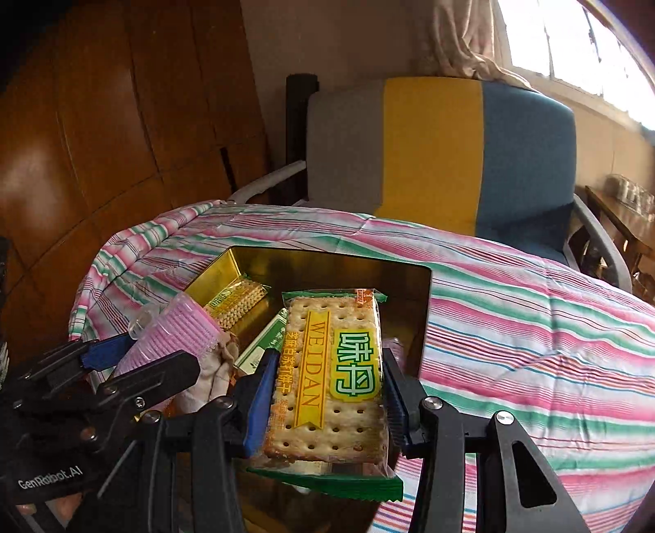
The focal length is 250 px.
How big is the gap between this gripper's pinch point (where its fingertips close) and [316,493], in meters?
0.118

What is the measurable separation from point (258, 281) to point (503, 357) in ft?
1.054

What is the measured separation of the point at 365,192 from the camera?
954mm

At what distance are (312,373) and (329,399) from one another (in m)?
0.015

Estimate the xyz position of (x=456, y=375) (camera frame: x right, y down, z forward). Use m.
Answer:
(0.120, 0.080, 0.201)

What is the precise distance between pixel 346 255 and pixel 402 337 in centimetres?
10.5

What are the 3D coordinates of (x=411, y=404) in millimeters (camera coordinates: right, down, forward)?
(29, 40, 76)

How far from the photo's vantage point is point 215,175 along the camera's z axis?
115.8cm

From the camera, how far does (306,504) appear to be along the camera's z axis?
5.35 inches

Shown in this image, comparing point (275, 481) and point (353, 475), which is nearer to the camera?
point (353, 475)

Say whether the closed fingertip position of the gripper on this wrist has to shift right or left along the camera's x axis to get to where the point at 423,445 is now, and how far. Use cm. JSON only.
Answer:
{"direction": "right", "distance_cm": 2.9}

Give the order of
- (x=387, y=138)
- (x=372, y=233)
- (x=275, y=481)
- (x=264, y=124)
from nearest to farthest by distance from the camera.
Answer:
(x=275, y=481) < (x=372, y=233) < (x=387, y=138) < (x=264, y=124)

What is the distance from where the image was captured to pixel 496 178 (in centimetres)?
64.3

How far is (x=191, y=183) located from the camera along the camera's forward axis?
1051mm

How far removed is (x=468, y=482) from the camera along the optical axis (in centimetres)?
12.5

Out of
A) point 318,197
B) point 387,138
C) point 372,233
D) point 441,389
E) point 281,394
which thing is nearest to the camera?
point 281,394

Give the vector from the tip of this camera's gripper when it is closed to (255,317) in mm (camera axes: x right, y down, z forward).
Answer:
(-87, -2, 166)

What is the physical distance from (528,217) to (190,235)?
1.034 metres

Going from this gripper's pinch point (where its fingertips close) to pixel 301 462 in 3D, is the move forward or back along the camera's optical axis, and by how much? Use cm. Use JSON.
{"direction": "back", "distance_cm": 4.8}

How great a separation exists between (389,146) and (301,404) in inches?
37.24

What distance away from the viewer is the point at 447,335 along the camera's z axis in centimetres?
23.7

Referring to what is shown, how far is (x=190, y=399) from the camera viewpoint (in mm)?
144

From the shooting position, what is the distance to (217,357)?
0.557ft

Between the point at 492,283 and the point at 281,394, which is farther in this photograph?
the point at 492,283

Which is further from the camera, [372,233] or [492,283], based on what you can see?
[372,233]

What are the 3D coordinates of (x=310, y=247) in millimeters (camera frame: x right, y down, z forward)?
(-24, -61, 372)

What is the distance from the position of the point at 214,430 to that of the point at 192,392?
11.0 cm
